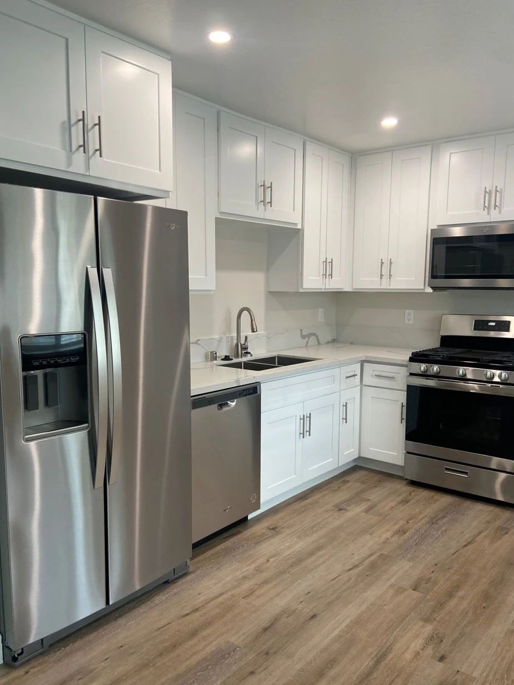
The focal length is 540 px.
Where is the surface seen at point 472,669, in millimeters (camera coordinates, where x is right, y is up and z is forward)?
(806, -1224, 1993)

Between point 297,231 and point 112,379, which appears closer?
point 112,379

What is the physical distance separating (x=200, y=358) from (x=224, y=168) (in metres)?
1.20

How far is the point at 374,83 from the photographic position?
2.80 m

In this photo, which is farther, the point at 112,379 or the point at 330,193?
the point at 330,193

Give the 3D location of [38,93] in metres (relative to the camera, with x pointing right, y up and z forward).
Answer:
(-0.82, 0.93, 2.04)

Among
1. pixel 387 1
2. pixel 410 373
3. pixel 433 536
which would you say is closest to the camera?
pixel 387 1

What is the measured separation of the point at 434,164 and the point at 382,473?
2.31 meters

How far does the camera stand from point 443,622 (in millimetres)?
2282

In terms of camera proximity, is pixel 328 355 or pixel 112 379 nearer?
pixel 112 379

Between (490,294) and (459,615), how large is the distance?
2440 mm

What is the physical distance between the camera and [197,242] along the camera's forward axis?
3.03 meters

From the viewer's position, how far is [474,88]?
2.87 m

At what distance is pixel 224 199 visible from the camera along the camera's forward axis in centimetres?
318

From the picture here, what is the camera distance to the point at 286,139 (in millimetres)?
3643

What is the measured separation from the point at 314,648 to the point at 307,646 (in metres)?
0.03

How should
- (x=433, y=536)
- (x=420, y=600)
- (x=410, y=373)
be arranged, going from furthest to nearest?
(x=410, y=373) → (x=433, y=536) → (x=420, y=600)

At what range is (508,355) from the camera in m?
3.70

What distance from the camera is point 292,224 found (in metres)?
3.80

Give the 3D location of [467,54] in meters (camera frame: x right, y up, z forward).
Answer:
(0.95, 1.29, 2.45)

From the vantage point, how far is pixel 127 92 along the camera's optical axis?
92.8 inches

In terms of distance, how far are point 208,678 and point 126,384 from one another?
1140mm

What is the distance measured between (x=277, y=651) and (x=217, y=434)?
3.53 ft
